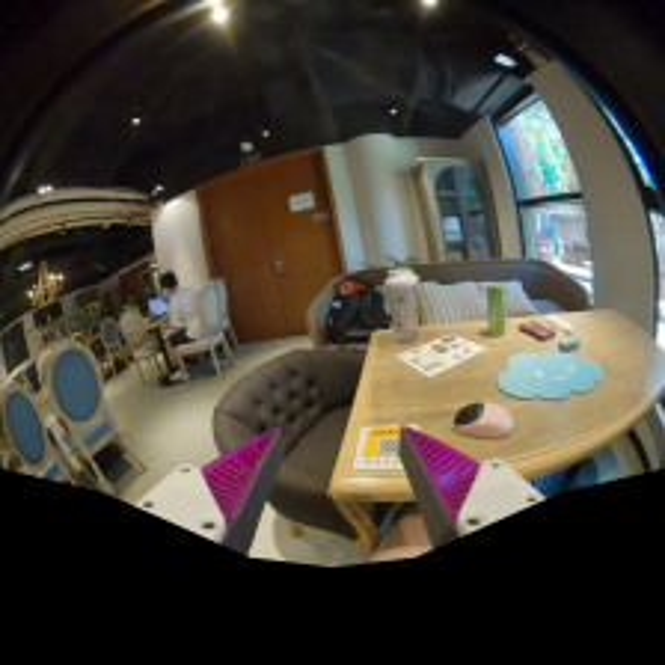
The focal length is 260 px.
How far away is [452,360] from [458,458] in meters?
0.543

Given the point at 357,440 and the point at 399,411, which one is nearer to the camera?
the point at 357,440

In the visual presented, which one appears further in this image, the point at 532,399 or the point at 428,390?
the point at 428,390

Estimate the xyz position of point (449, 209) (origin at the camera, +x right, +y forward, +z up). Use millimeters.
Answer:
(1285, 2423, 1349)

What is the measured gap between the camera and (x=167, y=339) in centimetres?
238.7

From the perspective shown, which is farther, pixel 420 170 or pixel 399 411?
pixel 420 170

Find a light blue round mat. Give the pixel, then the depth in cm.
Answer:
(547, 378), 40.6 cm

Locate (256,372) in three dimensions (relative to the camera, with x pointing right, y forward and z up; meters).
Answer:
(-0.252, 0.830, -0.135)

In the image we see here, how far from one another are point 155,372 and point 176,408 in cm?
147.3

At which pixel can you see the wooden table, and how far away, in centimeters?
(446,393), 47.9 centimeters

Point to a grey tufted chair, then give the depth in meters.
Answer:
(289, 399), 0.859 meters

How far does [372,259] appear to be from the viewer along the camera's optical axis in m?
3.025

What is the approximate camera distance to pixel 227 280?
3.355 m

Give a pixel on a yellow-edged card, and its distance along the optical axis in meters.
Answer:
[378,449], 0.379 meters

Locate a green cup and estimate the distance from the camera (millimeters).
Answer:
(497, 304), 638 millimeters

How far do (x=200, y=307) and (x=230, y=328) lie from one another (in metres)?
1.015

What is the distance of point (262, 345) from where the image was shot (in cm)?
334.5

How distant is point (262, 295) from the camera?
3381 millimetres

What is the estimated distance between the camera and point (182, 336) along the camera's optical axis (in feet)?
7.891

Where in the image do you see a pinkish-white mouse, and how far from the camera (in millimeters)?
[482, 420], 341 millimeters

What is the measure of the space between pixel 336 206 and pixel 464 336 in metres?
2.695

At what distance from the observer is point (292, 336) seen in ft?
11.434

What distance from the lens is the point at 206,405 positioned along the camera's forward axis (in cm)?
203.9
